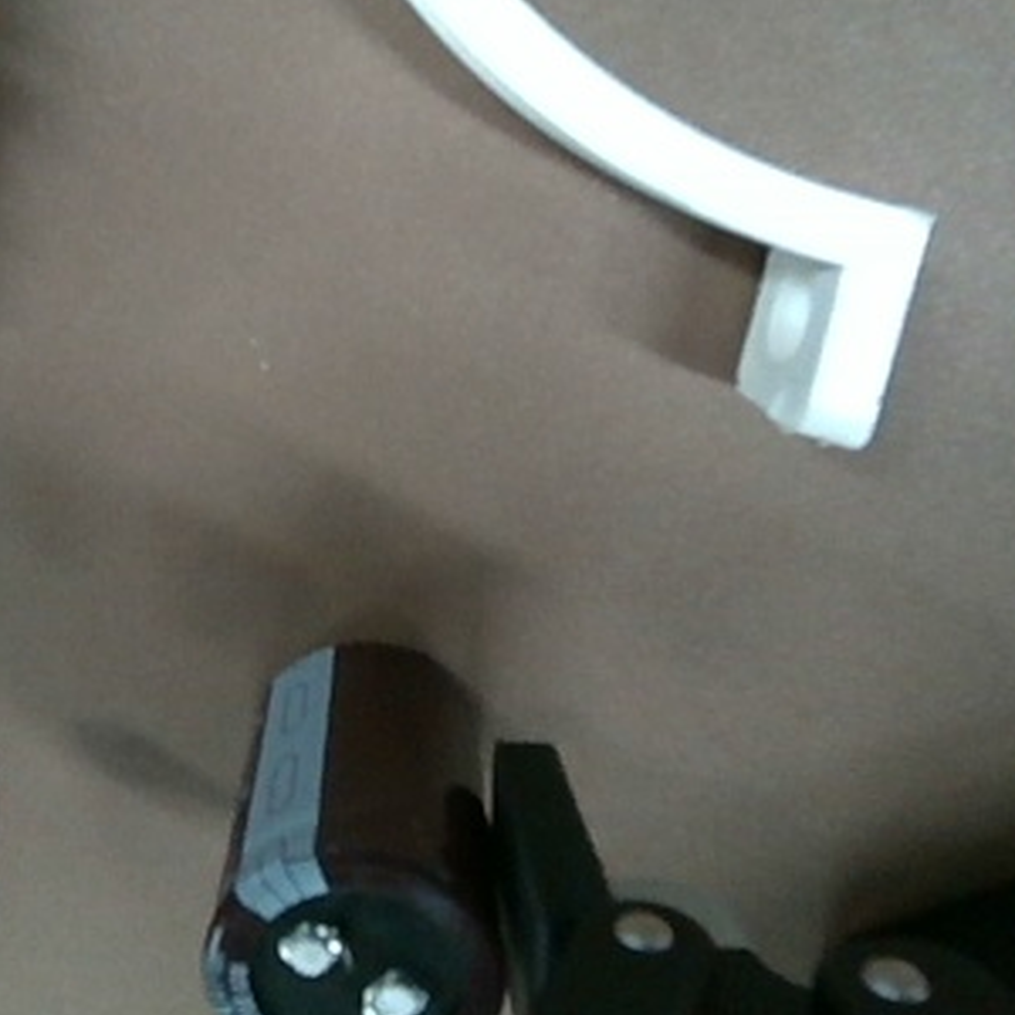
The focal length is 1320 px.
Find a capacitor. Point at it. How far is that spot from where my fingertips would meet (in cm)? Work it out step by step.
Where the fingertips would meet: at (236, 848), depth ≈ 16.4 cm
Capacitor: at (350, 955), depth ≈ 12.6 cm
Forward = object depth - fingertip depth = 12.6 - 16.4 = -3.8 cm
Right of the fingertips ≈ 1.3 cm
Down from the fingertips ≈ -0.4 cm
Straight-line distance = √(forward² + right² + down²) = √((-3.8)² + 1.3² + (-0.4)²) = 4.0 cm
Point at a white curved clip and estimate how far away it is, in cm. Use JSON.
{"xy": [844, 252], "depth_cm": 12.5}
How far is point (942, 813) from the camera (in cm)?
16.6
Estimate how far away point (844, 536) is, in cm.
15.8
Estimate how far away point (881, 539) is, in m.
0.157
